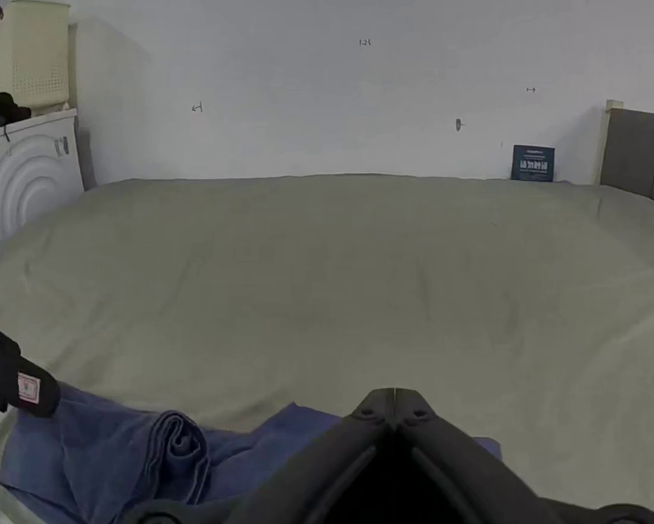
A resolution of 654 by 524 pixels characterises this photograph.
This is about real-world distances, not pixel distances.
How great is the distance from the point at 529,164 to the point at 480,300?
95.1cm

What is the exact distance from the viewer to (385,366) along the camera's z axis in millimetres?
332

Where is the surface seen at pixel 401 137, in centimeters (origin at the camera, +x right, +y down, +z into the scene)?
(25.0, -43.9, 111.5)

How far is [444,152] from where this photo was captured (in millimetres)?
1110

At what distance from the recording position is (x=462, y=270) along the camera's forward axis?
1.569 ft

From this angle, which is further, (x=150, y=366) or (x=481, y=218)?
(x=481, y=218)

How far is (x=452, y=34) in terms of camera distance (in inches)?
36.30

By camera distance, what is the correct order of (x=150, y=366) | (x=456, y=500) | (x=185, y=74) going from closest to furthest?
(x=456, y=500)
(x=150, y=366)
(x=185, y=74)

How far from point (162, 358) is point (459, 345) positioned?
0.334 m

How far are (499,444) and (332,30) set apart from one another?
121.4 centimetres

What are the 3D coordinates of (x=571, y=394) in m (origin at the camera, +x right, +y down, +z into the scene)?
(0.231, 0.137, 0.256)

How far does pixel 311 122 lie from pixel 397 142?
314 mm

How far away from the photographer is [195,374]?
33.5 cm

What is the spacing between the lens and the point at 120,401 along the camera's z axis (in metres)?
0.299

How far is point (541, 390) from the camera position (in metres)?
0.270

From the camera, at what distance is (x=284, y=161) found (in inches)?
47.88

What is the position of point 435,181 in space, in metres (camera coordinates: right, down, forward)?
(0.333, -0.251, 0.991)

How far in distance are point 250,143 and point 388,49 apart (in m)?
0.594

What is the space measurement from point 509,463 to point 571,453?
58 mm

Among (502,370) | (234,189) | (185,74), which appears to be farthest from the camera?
(185,74)

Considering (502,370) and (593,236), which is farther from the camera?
(593,236)

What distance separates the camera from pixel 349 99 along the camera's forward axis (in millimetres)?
1084

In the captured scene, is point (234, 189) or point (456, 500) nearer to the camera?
point (456, 500)
